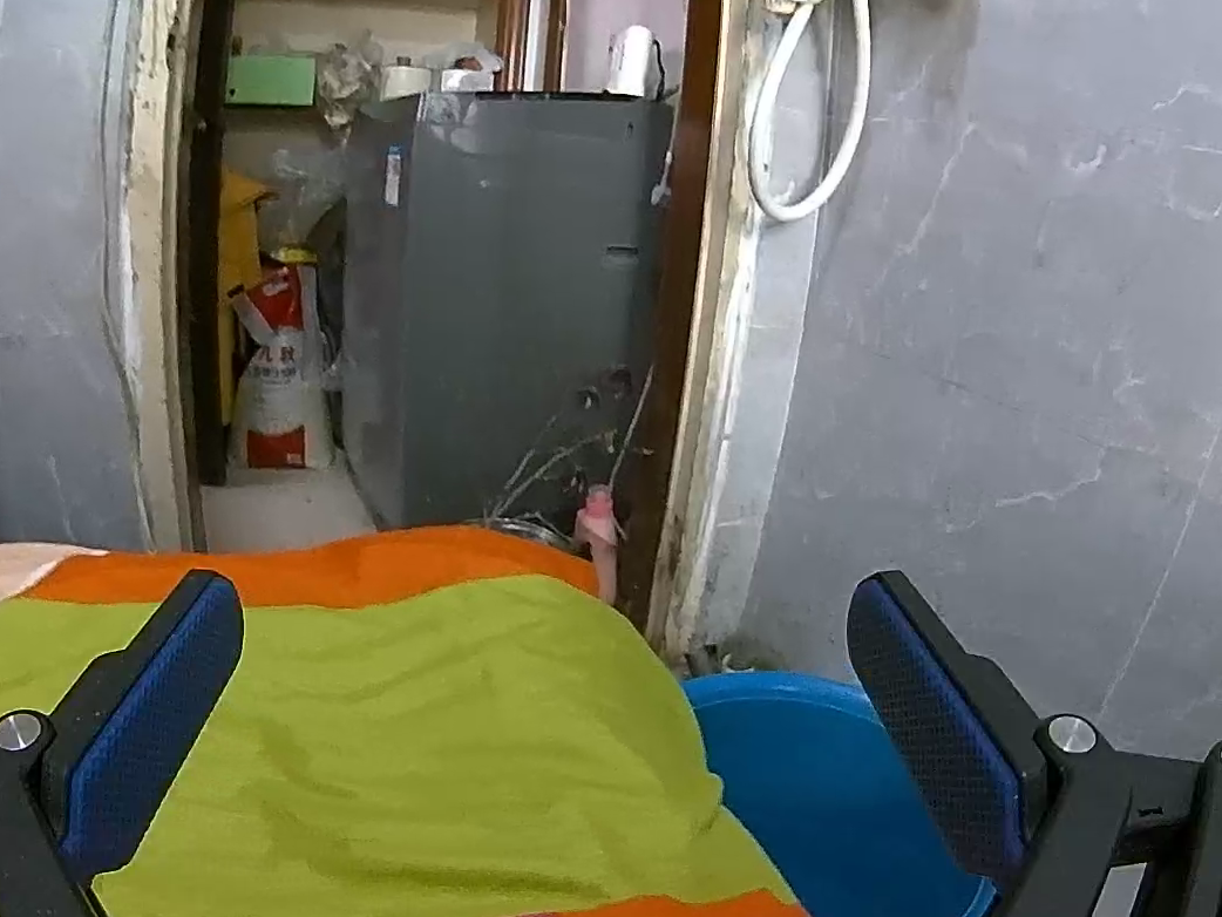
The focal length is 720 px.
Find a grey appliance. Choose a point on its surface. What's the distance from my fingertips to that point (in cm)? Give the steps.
Where the fingertips would meet: at (536, 557), depth ≈ 13.1 cm
Grey appliance: at (504, 223), depth ≈ 117.2 cm
Ahead = object depth - fingertip depth = 117.2 - 13.1 = 104.1 cm
Right of the fingertips ≈ -5.4 cm
Down from the fingertips ≈ -27.7 cm
Total distance = sqrt(ahead^2 + right^2 + down^2) = sqrt(104.1^2 + (-5.4)^2 + (-27.7)^2) = 107.9 cm
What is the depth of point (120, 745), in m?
0.066
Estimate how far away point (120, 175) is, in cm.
62.3
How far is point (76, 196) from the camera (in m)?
0.607
